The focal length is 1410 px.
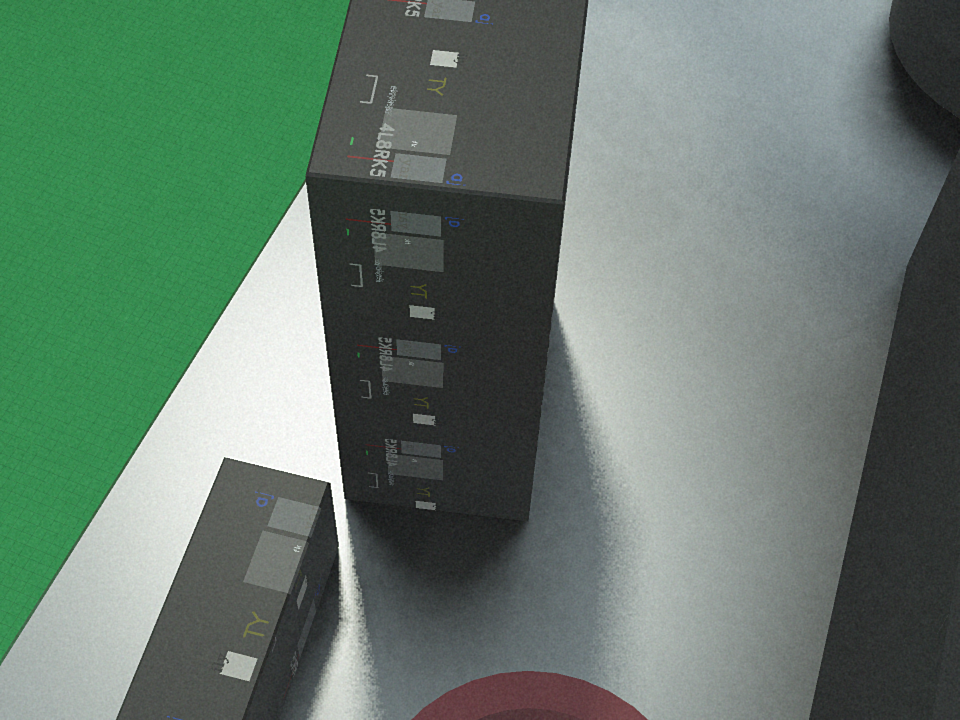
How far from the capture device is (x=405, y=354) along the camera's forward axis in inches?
16.27

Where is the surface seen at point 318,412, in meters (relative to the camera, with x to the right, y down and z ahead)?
(-0.059, 0.019, 0.515)

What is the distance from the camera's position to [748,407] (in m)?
0.52

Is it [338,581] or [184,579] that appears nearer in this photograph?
[184,579]

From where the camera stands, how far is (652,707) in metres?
0.46

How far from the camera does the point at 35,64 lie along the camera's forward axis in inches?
74.90

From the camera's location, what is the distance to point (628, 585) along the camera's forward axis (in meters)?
0.48

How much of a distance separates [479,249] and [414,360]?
0.193 feet

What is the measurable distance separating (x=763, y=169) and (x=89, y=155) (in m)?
1.39

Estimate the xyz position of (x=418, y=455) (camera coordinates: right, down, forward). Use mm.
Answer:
(-20, 31, 462)

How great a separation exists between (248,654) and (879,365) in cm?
26.2

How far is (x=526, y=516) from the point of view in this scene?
488 mm

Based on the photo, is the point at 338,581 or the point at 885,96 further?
the point at 885,96

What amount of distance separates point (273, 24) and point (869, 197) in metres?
1.50

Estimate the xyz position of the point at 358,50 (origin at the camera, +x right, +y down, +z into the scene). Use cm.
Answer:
(-3.2, -8.2, 37.6)

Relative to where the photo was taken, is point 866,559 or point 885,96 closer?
point 866,559

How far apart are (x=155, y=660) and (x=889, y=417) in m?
0.25

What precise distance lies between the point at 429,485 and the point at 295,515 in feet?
0.18

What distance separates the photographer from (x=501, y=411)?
43.3 centimetres

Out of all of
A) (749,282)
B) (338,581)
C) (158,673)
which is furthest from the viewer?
(749,282)

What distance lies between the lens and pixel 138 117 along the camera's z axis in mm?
1854

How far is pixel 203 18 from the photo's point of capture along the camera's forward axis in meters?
1.96

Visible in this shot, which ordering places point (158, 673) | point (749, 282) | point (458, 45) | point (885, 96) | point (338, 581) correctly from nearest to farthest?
point (458, 45), point (158, 673), point (338, 581), point (749, 282), point (885, 96)
